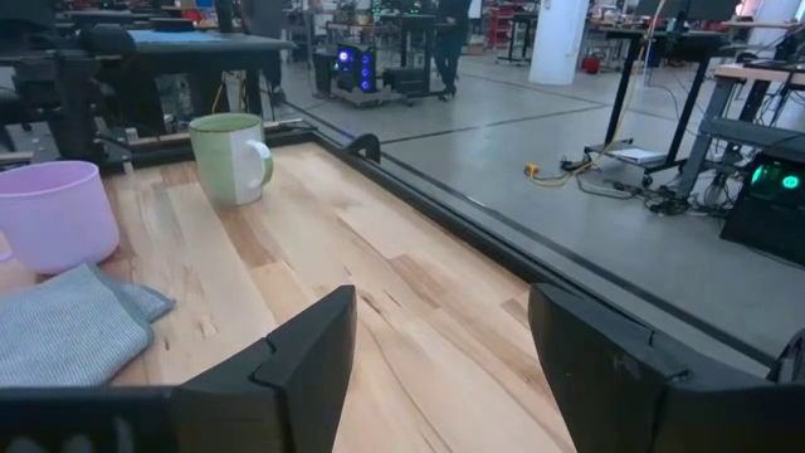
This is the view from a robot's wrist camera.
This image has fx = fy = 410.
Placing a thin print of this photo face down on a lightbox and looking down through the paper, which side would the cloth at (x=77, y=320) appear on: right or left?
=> right
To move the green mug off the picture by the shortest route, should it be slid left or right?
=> left
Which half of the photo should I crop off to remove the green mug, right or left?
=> left
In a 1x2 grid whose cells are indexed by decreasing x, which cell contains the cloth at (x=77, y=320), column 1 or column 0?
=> column 1
